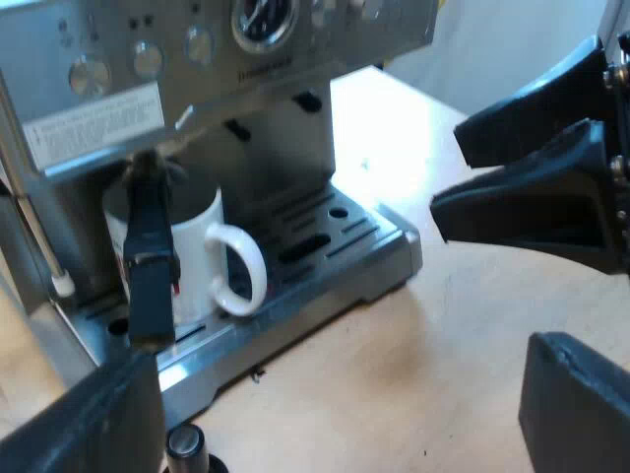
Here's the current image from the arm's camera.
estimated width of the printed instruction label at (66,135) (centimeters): 2
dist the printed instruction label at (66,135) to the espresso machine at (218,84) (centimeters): 9
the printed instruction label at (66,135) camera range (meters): 0.29
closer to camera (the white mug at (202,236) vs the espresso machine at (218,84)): espresso machine
